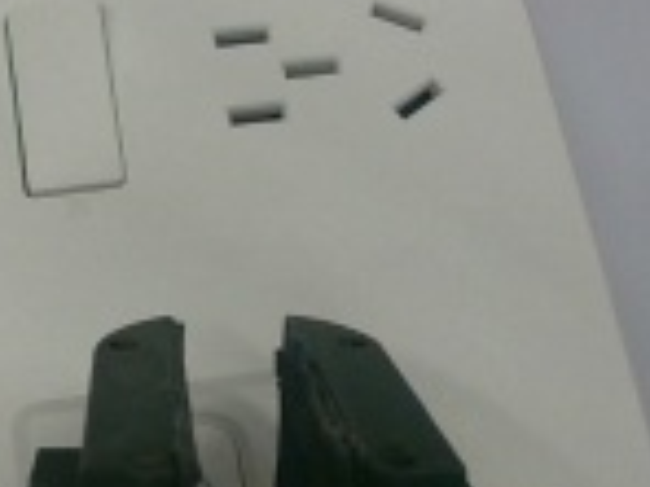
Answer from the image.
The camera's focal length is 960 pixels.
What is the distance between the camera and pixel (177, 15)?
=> 13.9 centimeters
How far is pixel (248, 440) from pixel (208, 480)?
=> 0.6 centimeters
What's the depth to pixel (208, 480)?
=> 9.4 centimeters
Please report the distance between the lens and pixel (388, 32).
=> 14.4 centimeters
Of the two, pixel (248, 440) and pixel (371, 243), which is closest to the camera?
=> pixel (248, 440)
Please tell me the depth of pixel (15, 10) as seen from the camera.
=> 13.4 centimeters
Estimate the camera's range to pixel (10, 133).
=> 12.7 centimeters
